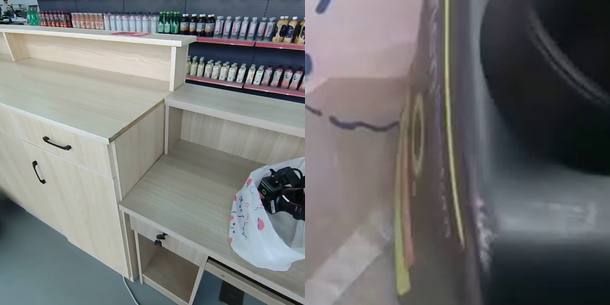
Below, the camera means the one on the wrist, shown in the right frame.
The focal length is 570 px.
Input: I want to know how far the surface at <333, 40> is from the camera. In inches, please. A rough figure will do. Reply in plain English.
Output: The surface at <333, 40> is at a depth of 6in.
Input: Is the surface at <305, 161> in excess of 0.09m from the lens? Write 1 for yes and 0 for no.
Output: 1
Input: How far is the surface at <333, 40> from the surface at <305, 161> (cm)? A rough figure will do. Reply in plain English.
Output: From the surface at <333, 40> to the surface at <305, 161> it is 3cm.
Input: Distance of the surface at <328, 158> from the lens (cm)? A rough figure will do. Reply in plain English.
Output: Looking through the camera, the surface at <328, 158> is about 15cm away.
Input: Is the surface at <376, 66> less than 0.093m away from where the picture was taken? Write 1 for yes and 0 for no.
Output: 0
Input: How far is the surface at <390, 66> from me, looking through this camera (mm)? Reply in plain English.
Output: The surface at <390, 66> sits 153mm from the camera.
